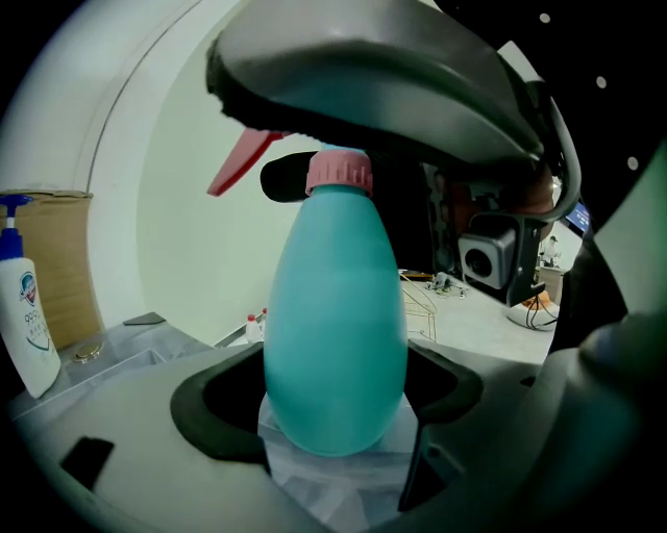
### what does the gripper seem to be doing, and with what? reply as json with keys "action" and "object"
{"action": "grasping or holding", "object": "teal spray bottle"}

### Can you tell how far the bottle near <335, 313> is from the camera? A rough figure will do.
60 mm

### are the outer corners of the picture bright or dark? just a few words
mostly dark

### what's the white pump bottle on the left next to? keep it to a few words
a brown cardboard box

